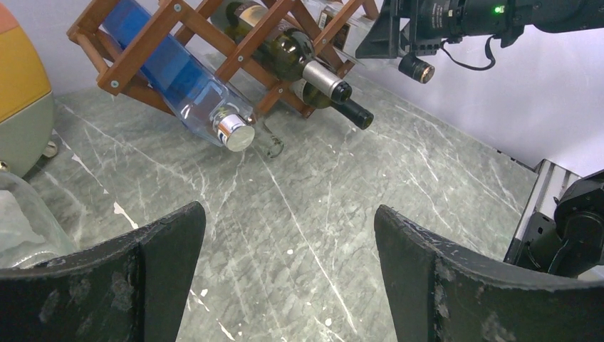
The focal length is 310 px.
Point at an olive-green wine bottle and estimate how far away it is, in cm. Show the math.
Location: (313, 97)
Opposite edges: (292, 84), (372, 121)
Apparent size = sqrt((372 - 292)^2 + (121 - 84)^2) = 88 px
True size: about 14.8 cm
Depth = focal length * true size / apparent size = 310 * 14.8 / 88 = 52.1 cm
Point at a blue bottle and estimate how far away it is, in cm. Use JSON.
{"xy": [210, 108], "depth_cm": 31.8}
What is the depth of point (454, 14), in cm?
38.5
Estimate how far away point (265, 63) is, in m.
0.443
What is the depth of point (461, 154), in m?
0.602
